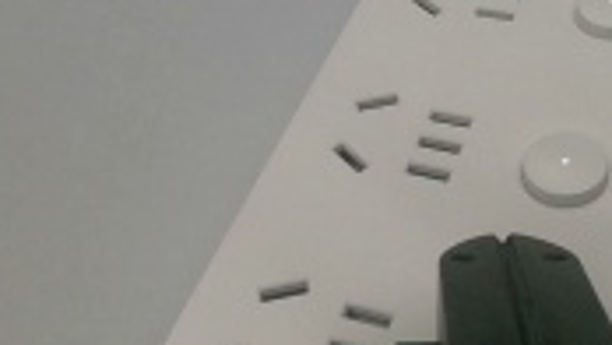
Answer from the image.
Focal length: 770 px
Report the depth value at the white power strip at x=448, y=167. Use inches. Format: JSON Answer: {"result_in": 5.3}
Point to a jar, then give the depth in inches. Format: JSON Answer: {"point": null, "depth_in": null}
